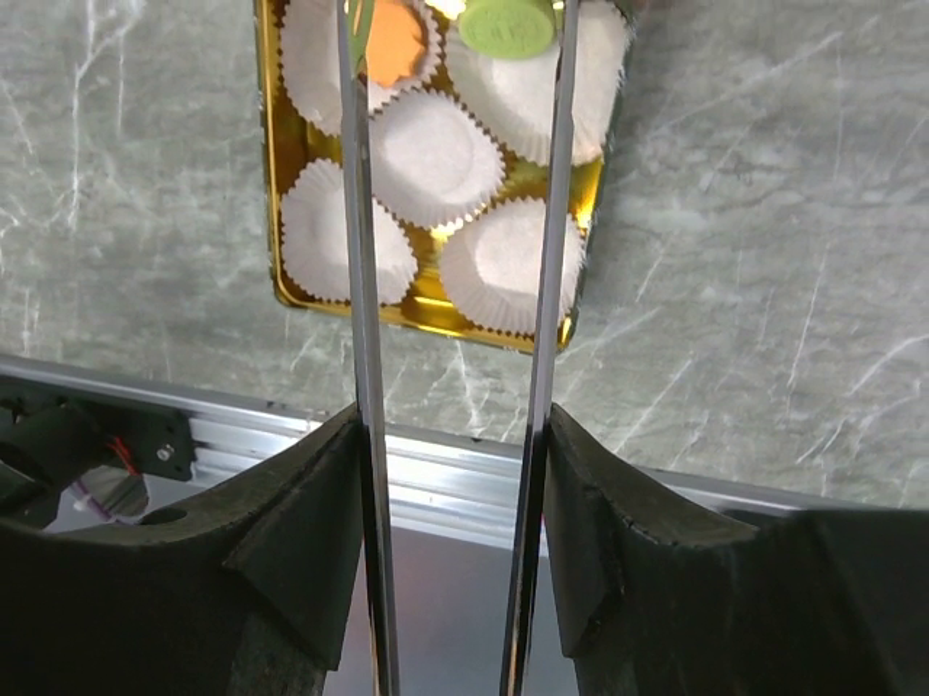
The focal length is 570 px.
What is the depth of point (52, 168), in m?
0.38
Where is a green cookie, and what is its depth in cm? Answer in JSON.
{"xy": [511, 29], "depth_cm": 26.3}
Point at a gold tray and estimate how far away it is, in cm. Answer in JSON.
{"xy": [295, 144], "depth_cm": 30.3}
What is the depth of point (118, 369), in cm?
45.0
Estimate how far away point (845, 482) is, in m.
0.36
